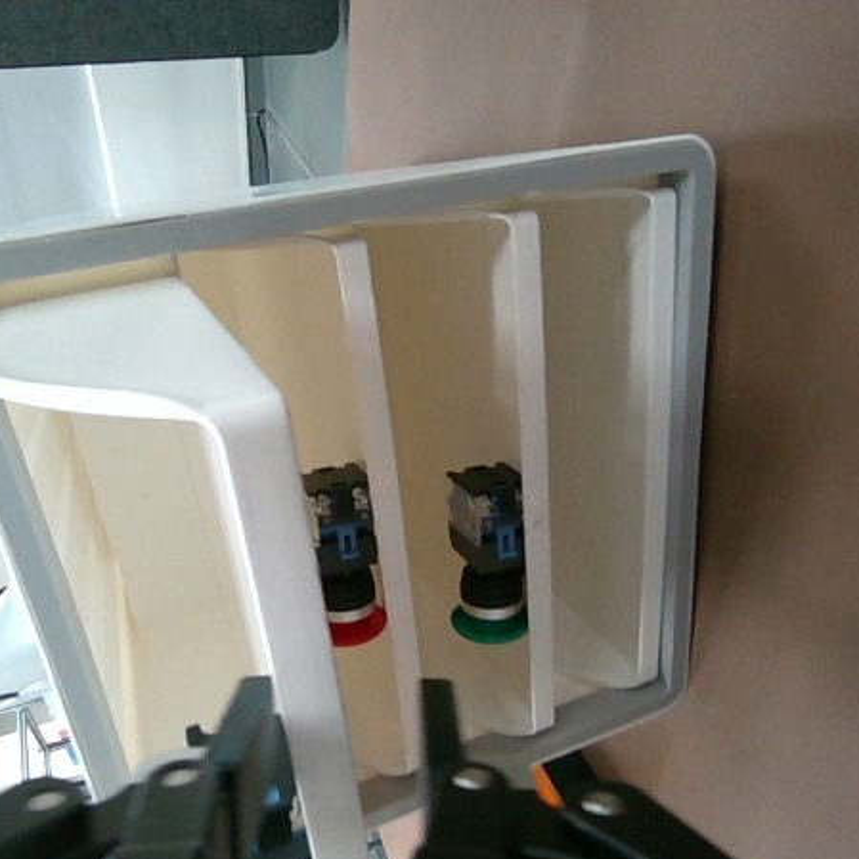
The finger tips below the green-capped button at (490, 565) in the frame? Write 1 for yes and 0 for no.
1
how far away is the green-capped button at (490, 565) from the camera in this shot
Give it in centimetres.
33cm
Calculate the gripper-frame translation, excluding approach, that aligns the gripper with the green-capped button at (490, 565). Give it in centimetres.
Right 6cm, up 0cm
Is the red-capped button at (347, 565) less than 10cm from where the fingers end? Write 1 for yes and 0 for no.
0
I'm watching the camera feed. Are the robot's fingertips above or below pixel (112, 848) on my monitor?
Above
